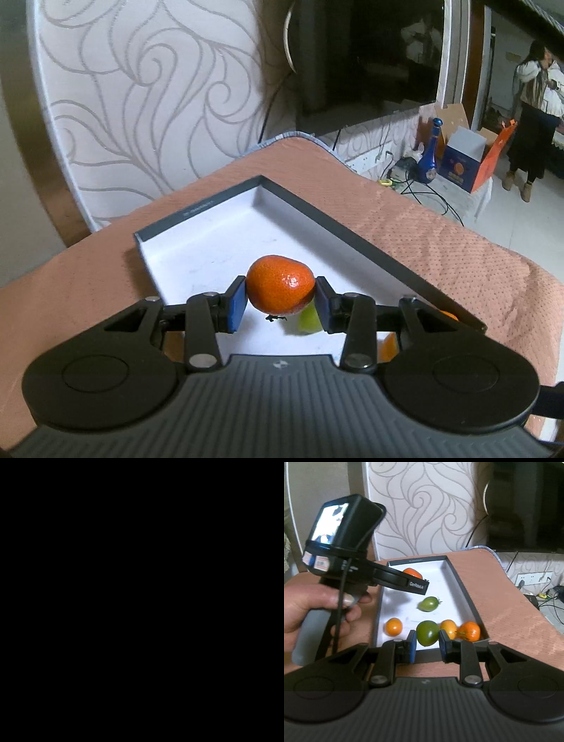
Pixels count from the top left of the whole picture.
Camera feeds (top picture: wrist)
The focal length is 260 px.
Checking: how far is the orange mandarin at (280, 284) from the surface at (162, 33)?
I get 44.7 cm.
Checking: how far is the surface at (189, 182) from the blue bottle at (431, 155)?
I get 103.7 cm.
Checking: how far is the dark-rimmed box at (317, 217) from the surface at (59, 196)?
I get 37.3 cm.
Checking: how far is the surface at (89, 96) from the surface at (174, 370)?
I get 44.0 cm.
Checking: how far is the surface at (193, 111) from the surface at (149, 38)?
I get 17.1 cm.
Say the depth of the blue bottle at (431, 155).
Roughly 103.1 cm.
